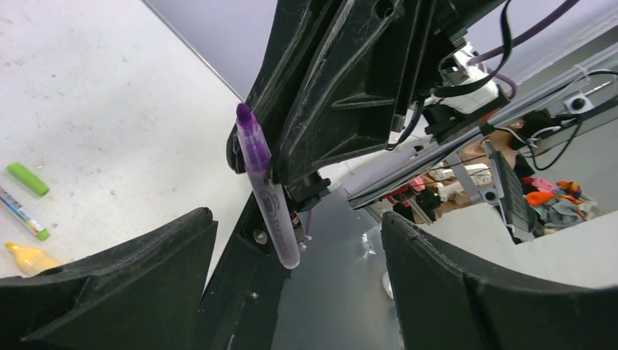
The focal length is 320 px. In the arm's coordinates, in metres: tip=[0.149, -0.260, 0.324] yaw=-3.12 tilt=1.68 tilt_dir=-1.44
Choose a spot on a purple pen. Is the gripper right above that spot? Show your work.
Purple pen: pixel (266, 192)
Spot straight below the gripper: below the picture
Offset right in the picture ≈ -0.029 m
Offset up in the picture ≈ -0.016 m, after correcting for the viewing angle (in raw pixels, the point is above the landing spot)
Picture right, in the arm's axes = (cos(yaw), sin(yaw)) = (cos(-3.12), sin(-3.12)) = (-1.000, -0.022)
Picture up, in the arm's axes = (-sin(yaw), cos(yaw)) = (0.022, -1.000)
Move = offset right × picture right + offset up × picture up = -0.029 × (-1.000, -0.022) + (-0.016) × (0.022, -1.000) = (0.029, 0.017) m
Target = tip + move = (0.149, -0.260) + (0.029, 0.017) = (0.178, -0.243) m
Distance to move = √(0.029² + 0.017²) = 0.034 m
Lined up (within 0.02 m)? 0.034 ≥ 0.02, so no
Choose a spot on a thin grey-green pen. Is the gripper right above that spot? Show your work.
Thin grey-green pen: pixel (22, 213)
Spot straight below the gripper: below the picture
Offset right in the picture ≈ -0.105 m
Offset up in the picture ≈ 0.113 m
Picture right, in the arm's axes = (cos(yaw), sin(yaw)) = (cos(-3.12), sin(-3.12)) = (-1.000, -0.022)
Picture up, in the arm's axes = (-sin(yaw), cos(yaw)) = (0.022, -1.000)
Move = offset right × picture right + offset up × picture up = -0.105 × (-1.000, -0.022) + 0.113 × (0.022, -1.000) = (0.107, -0.111) m
Target = tip + move = (0.149, -0.260) + (0.107, -0.111) = (0.256, -0.371) m
Distance to move = √(0.107² + (-0.111)²) = 0.154 m
Lined up (within 0.02 m)? 0.154 ≥ 0.02, so no
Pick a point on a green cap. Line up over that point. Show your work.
Green cap: pixel (28, 179)
Spot straight below the gripper: below the picture
Offset right in the picture ≈ -0.123 m
Offset up in the picture ≈ 0.150 m
Picture right, in the arm's axes = (cos(yaw), sin(yaw)) = (cos(-3.12), sin(-3.12)) = (-1.000, -0.022)
Picture up, in the arm's axes = (-sin(yaw), cos(yaw)) = (0.022, -1.000)
Move = offset right × picture right + offset up × picture up = -0.123 × (-1.000, -0.022) + 0.150 × (0.022, -1.000) = (0.126, -0.147) m
Target = tip + move = (0.149, -0.260) + (0.126, -0.147) = (0.275, -0.407) m
Distance to move = √(0.126² + (-0.147)²) = 0.194 m
Already lined up (within 0.02 m)? 0.194 ≥ 0.02, so no
